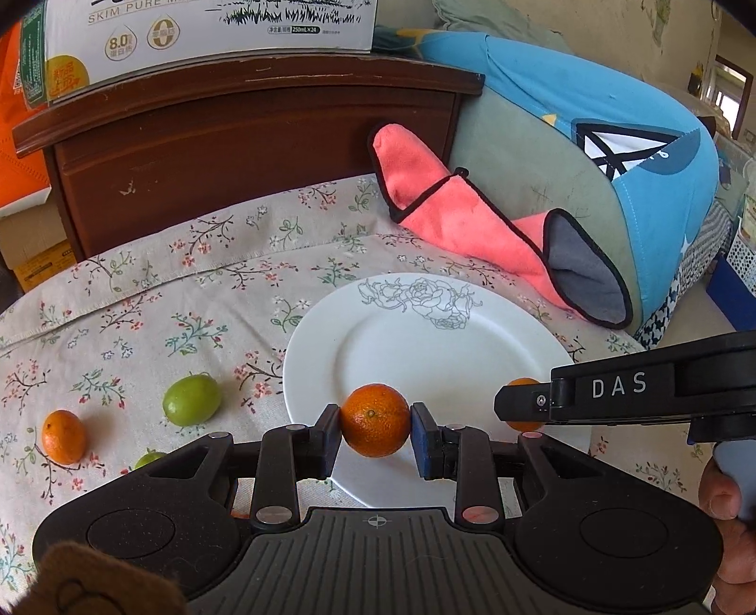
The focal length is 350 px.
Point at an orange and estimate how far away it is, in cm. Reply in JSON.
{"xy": [373, 415], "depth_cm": 13.5}
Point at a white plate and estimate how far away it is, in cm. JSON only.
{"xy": [447, 342], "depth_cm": 25.9}
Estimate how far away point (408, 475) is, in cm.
17.4
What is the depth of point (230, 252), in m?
0.30
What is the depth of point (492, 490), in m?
0.07
